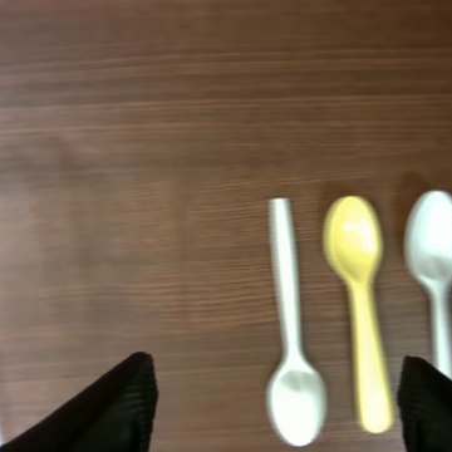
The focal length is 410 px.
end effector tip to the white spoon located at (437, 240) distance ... 8 inches.
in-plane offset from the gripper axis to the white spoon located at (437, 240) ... Right 4 inches, down 2 inches.
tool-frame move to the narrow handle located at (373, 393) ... Right 3 inches, down 6 inches, forward 5 inches.
